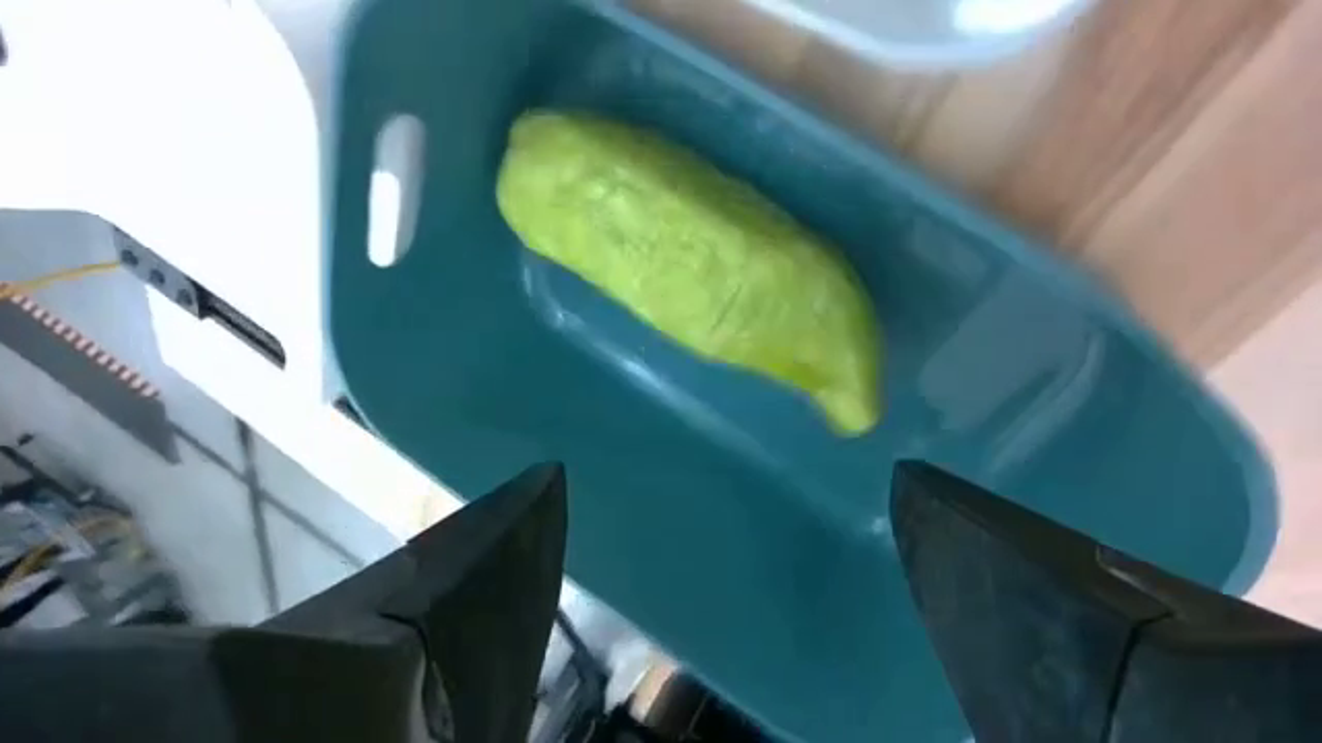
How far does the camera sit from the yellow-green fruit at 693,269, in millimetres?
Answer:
168 millimetres
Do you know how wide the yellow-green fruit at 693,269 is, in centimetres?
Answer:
4.4 centimetres
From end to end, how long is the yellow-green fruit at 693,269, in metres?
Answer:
0.116 metres
